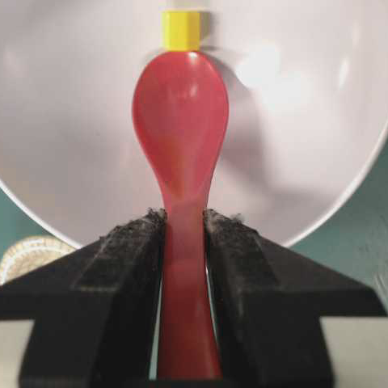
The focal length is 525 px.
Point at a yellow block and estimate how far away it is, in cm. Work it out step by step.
Position in the image: (180, 30)
Edges: (163, 30), (200, 30)
Span in pixels = 200 - 163 = 37 px
Physical span ≈ 1.5 cm
Depth = focal length · physical span / span in pixels = 525 · 1.5 / 37 = 21.3 cm
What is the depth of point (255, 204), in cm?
20.1
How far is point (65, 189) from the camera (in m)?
0.21
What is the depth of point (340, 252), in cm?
25.4
